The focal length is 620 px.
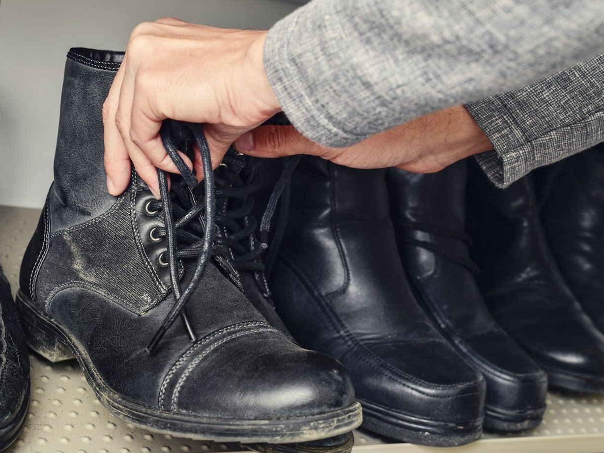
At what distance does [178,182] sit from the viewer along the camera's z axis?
54cm

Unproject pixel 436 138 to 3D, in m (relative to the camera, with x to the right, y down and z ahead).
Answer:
(0.13, -0.09, 0.61)

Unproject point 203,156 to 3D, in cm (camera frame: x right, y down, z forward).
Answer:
(-8, -5, 48)

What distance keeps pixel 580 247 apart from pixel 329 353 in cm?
51

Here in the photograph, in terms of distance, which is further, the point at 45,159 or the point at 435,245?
the point at 45,159

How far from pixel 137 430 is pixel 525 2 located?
0.44m

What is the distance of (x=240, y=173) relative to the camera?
1.98ft

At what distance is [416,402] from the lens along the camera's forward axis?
1.98 ft

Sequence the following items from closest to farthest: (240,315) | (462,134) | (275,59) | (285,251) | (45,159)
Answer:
(275,59) → (240,315) → (462,134) → (285,251) → (45,159)

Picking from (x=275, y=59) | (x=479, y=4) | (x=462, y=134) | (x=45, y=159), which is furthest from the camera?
(x=45, y=159)

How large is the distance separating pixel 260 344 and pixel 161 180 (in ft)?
0.52

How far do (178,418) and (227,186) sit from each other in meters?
0.22

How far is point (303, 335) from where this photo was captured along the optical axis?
2.27 ft

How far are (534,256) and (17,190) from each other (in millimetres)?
779

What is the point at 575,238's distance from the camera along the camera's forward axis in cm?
98

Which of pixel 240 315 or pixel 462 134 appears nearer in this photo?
pixel 240 315

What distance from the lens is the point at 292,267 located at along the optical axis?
2.36 feet

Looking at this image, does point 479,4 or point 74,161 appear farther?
point 74,161

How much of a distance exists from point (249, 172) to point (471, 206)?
0.49 metres

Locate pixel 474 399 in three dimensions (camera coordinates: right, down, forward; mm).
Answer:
(167, 168, 614)

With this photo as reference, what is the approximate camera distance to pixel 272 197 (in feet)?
1.98

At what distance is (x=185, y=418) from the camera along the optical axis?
1.50ft

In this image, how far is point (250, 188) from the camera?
597 mm
